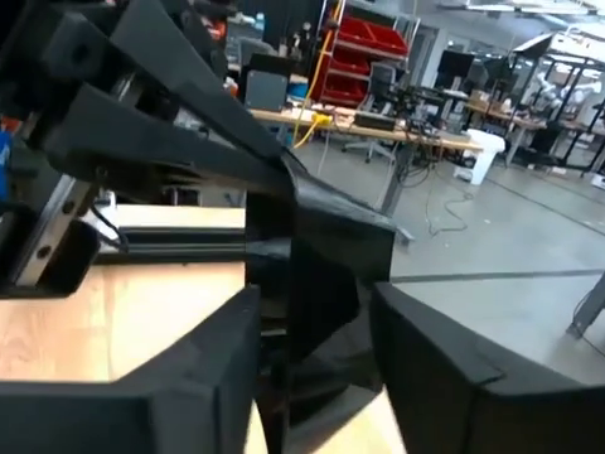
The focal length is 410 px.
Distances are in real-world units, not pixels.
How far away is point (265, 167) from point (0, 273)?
10.5 cm

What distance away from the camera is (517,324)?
95.76 inches

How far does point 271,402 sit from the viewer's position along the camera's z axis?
11.7 centimetres

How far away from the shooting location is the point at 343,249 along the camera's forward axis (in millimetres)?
119

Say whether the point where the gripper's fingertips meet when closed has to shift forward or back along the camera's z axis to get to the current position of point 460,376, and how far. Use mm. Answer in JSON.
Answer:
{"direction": "back", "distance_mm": 45}

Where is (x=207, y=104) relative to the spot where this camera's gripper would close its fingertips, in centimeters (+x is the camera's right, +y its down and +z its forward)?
(-3.5, -6.0, 2.6)

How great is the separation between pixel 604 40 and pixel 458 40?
1739mm

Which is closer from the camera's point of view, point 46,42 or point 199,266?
point 46,42

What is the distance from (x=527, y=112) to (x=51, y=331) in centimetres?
646.8

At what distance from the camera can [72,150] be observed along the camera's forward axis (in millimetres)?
126

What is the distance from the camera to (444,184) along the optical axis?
4.865m

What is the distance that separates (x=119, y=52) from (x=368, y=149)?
16.746 ft

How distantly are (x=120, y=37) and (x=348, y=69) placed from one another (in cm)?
487.0

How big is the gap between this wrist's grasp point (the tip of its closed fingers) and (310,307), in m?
0.006

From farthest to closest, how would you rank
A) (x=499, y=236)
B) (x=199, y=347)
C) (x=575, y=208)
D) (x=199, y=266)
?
(x=575, y=208) > (x=499, y=236) > (x=199, y=266) > (x=199, y=347)

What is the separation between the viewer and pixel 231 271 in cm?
58.0

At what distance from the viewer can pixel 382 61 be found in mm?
4880

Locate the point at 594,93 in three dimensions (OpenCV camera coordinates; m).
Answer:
(3.740, -1.710, 5.529)

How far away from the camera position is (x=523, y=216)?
14.646ft

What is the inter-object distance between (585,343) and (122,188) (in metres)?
2.882

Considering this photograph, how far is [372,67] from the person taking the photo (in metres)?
4.760

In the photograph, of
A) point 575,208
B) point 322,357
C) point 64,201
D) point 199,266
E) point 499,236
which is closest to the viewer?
point 322,357

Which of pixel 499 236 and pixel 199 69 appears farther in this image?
pixel 499 236

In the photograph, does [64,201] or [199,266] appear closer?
[64,201]

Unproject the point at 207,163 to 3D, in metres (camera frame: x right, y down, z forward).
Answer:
(-0.032, -0.021, 0.134)

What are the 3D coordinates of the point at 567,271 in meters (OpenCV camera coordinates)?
(2.082, 0.353, 3.359)

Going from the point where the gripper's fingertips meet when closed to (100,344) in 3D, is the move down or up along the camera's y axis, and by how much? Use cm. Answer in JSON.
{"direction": "down", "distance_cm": 10.0}
